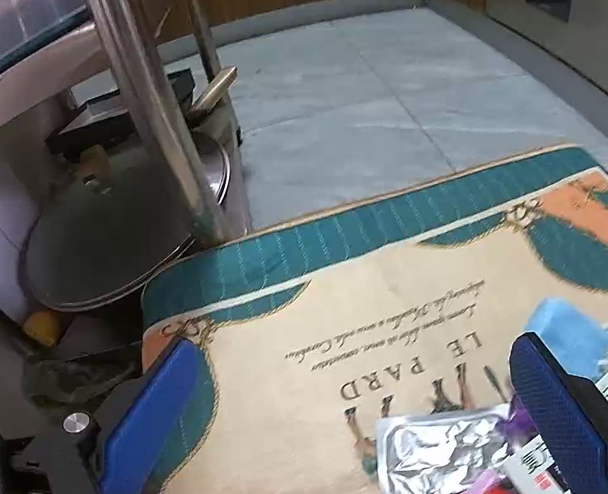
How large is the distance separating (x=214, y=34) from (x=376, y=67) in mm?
734

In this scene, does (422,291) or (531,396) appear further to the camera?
(422,291)

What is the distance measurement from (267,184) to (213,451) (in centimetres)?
60.7

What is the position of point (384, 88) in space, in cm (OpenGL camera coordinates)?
(21.0, 42.5, -96.9)

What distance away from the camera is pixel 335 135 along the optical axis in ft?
2.831

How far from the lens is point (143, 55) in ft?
0.758

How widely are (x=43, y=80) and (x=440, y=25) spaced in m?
1.436

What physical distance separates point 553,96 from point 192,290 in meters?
1.018

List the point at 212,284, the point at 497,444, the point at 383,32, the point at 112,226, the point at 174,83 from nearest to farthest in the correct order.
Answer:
1. the point at 497,444
2. the point at 212,284
3. the point at 112,226
4. the point at 174,83
5. the point at 383,32

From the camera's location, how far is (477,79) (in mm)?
938

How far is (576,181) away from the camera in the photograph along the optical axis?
0.334 m

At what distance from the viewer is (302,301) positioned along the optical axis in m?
0.319

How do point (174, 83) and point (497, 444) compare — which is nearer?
point (497, 444)

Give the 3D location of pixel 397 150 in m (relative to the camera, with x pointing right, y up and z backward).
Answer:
(0.194, 0.203, -0.788)

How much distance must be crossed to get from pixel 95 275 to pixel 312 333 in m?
0.262

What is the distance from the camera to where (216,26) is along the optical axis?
1.353m

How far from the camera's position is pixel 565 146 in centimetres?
37.3

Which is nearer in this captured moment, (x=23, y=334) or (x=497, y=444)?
(x=497, y=444)

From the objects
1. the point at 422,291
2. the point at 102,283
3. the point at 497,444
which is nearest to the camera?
the point at 497,444

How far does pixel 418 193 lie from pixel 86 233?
399 mm

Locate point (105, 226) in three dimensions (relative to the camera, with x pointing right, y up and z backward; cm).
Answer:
(-24.8, 2.4, -44.0)

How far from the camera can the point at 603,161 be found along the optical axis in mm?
656

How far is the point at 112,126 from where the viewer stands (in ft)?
1.948
